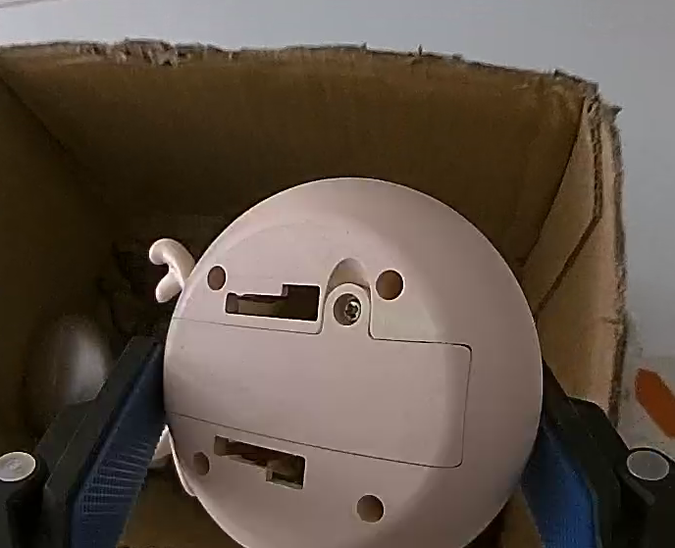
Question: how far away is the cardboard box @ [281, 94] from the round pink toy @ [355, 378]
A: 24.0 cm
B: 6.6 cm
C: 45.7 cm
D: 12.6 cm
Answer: D

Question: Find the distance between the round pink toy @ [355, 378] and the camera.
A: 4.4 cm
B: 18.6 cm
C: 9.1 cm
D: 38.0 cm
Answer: C

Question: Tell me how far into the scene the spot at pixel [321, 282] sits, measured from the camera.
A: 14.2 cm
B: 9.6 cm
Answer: B

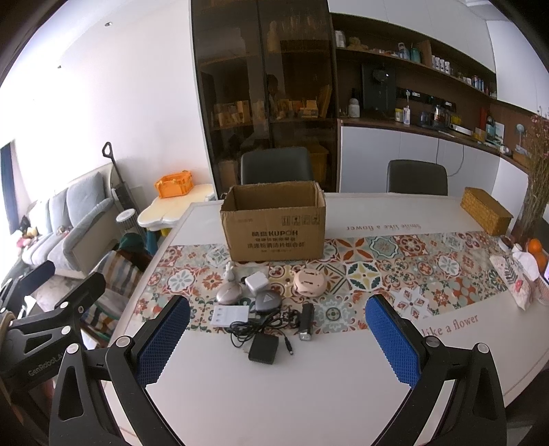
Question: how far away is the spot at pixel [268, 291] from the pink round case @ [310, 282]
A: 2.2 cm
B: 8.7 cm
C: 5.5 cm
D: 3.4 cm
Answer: B

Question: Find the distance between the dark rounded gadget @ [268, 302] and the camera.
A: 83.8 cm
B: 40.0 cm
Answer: B

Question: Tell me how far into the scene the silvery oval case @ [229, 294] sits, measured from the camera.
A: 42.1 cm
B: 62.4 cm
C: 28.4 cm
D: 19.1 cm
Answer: A

